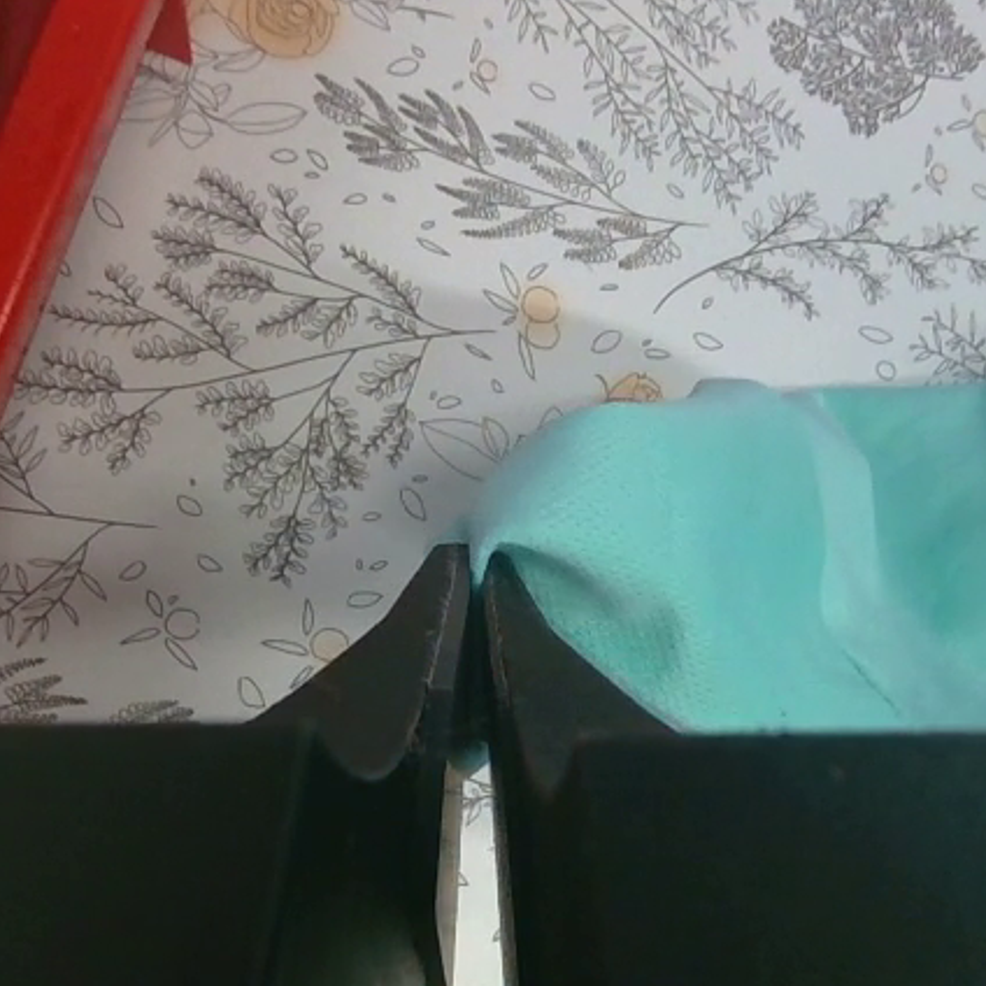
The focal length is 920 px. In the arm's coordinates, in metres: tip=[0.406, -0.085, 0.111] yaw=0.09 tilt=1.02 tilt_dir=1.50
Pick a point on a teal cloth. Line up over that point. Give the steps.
Teal cloth: pixel (975, 556)
Going straight down, the gripper lands at: (387, 572)
Offset right in the image: about 0.142 m
Offset up in the image: about 0.004 m
Image right, in the arm's axes = (cos(yaw), sin(yaw)) = (cos(0.09), sin(0.09)) = (0.996, 0.090)
Image up, in the arm's axes = (-sin(yaw), cos(yaw)) = (-0.090, 0.996)
Move = offset right * image right + offset up * image up = 0.142 * (0.996, 0.090) + 0.004 * (-0.090, 0.996) = (0.141, 0.017) m
Target = tip + move = (0.406, -0.085) + (0.141, 0.017) = (0.547, -0.068) m
Length of the move = sqrt(0.141^2 + 0.017^2) = 0.142 m
Lined up before moving (within 0.02 m)? 0.142 >= 0.02, so no
